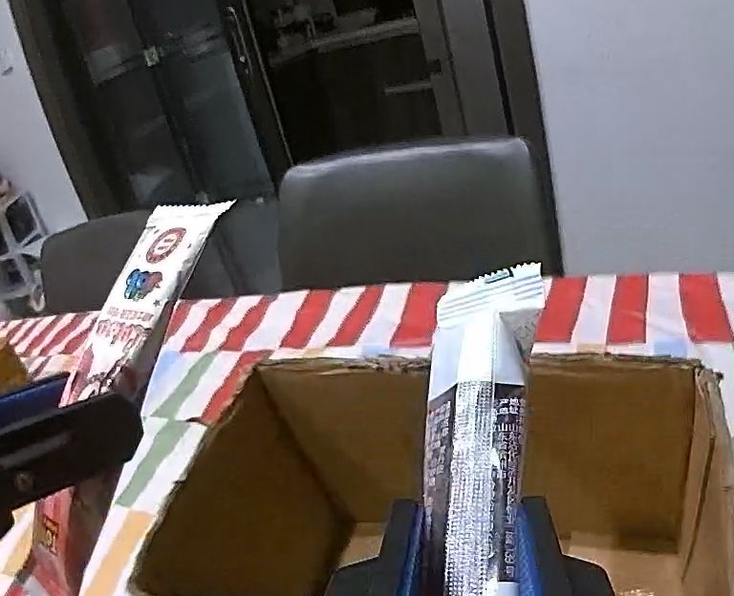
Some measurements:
how much behind the slimmer silver-and-black snack stick at column 474, row 461 is the surface at column 466, row 178
Roughly is fine. Tell me briefly. -> About 58cm further away.
how much behind the surface at column 106, row 244 is the surface at column 51, row 49
Roughly is fine. Tell me briefly. -> About 77cm further away.
how much behind the surface at column 332, row 556 is the surface at column 596, row 32
Roughly is fine. Tell me briefly. -> About 70cm further away.
Depth to the surface at column 263, row 263, please. Roughly is fine. Tell me briefly. -> Approximately 198cm.
what depth is the surface at column 116, row 129 at
Roughly is fine. Tell me briefly. -> Roughly 183cm.
Q: distance between the slimmer silver-and-black snack stick at column 474, row 461 and the surface at column 596, row 32? Roughly is fine. Tell me briefly. -> roughly 119cm
What's the distance between the surface at column 51, row 49 and the surface at column 106, row 244? Roughly is fine. Tell me briefly. -> Estimated: 127cm.
